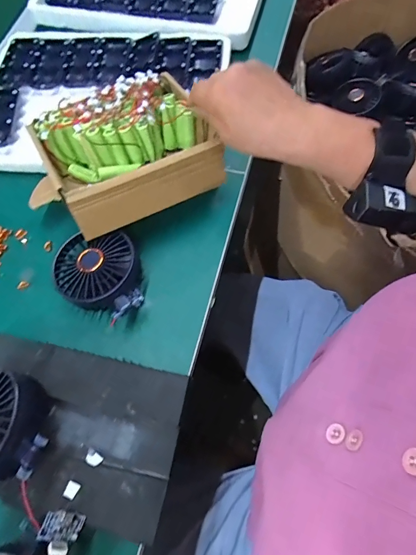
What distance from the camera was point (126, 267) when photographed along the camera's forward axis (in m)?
0.364

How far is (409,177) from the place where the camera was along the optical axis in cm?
32.2

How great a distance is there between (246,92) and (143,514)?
0.360 meters

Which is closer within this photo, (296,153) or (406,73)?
(296,153)

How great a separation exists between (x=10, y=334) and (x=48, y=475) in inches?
5.99

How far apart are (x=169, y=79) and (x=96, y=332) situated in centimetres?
29.5

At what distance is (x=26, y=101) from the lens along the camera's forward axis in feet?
1.611

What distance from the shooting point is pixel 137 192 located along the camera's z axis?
1.207 feet

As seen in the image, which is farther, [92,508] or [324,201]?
[324,201]

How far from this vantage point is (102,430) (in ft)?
1.090

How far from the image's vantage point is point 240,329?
0.610 metres

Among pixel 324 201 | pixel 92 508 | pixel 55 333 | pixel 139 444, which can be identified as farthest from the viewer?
pixel 324 201

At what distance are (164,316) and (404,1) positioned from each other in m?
0.753

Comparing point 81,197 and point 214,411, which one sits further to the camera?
point 214,411

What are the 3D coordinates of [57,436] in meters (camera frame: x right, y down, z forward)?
(-0.135, 0.143, 0.327)

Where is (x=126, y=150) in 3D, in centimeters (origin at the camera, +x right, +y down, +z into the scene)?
(-8.9, -13.9, 39.7)

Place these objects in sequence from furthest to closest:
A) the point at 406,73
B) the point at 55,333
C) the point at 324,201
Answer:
the point at 406,73, the point at 324,201, the point at 55,333

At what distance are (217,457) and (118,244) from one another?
75.0 cm

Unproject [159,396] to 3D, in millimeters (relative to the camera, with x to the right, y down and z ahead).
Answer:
(-44, 108, 328)

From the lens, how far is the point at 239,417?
1.022 metres

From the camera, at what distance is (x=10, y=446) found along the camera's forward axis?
0.885 ft

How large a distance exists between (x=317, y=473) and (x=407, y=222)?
0.223 metres

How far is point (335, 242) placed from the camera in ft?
1.847
